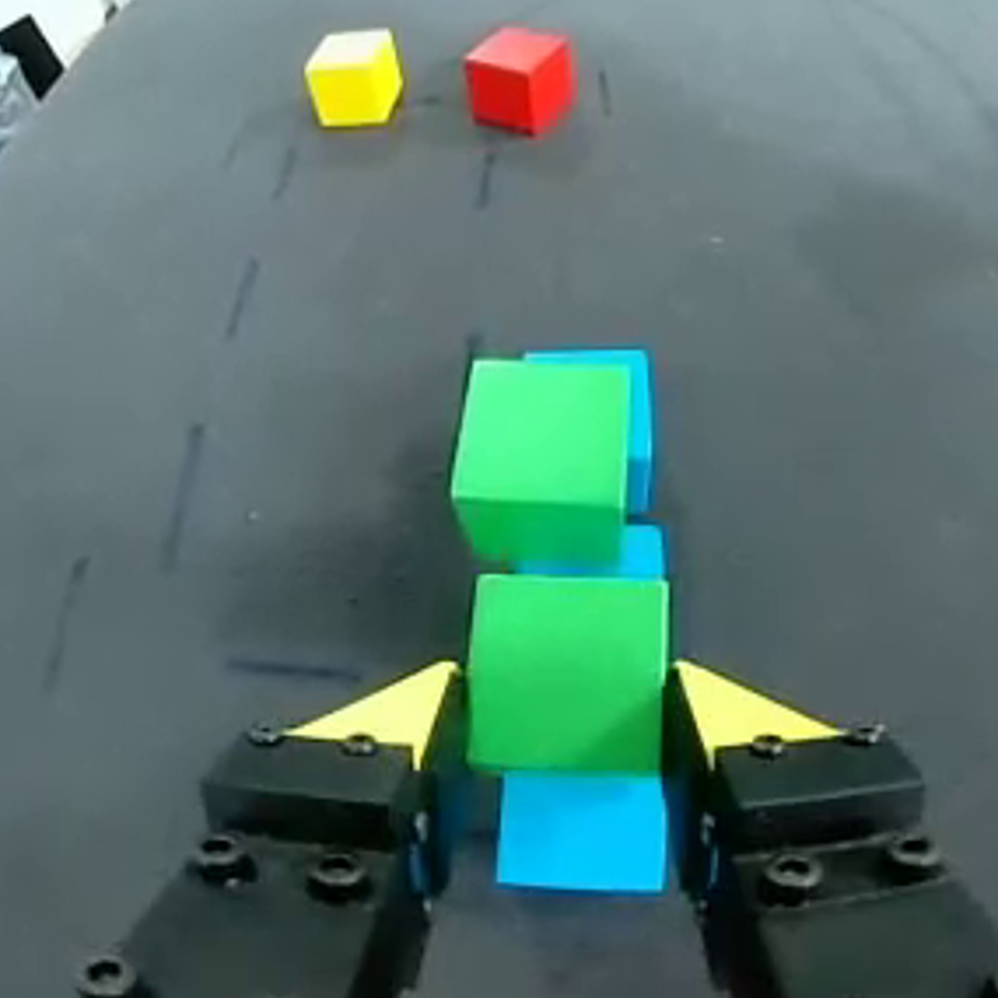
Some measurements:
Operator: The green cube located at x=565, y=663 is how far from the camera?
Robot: 104 mm
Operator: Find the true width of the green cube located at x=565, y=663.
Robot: 30 mm
